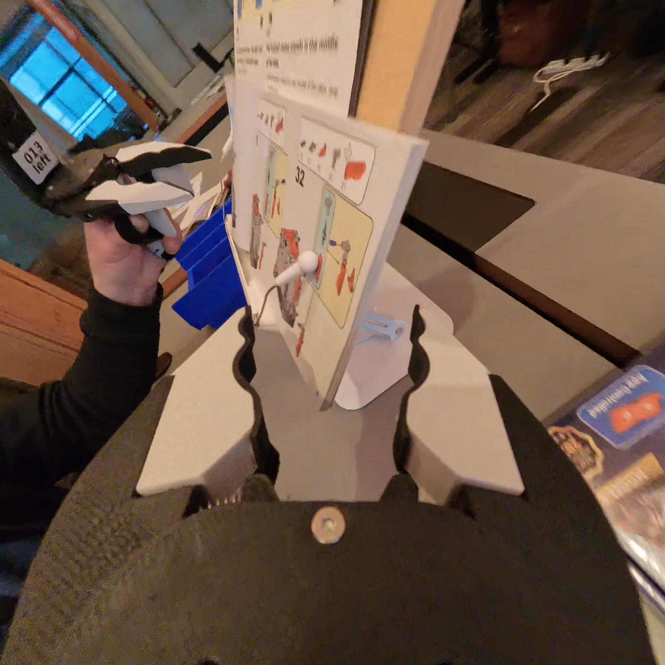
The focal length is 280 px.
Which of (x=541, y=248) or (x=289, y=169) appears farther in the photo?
(x=541, y=248)

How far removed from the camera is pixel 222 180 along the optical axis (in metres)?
0.880

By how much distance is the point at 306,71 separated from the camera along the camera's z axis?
127mm

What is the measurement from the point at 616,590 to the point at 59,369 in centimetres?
95.2

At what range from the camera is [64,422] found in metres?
0.398

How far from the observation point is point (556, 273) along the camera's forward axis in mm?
292

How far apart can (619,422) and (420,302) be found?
0.214 metres

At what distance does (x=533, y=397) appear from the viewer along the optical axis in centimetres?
24.9

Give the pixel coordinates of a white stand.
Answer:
(374, 381)

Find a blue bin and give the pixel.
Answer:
(209, 273)

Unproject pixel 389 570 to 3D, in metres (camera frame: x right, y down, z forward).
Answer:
(0.009, 0.038, 0.044)

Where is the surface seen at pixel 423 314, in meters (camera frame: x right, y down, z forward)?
(0.039, -0.008, 0.121)

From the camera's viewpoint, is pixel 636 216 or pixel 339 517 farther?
pixel 636 216

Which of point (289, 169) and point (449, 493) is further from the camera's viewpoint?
point (289, 169)

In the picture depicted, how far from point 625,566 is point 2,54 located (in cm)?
691.6

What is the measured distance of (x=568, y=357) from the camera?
0.251 m

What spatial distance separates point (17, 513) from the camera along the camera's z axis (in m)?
0.376

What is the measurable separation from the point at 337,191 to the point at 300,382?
0.310 m

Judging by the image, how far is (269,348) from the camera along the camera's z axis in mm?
458
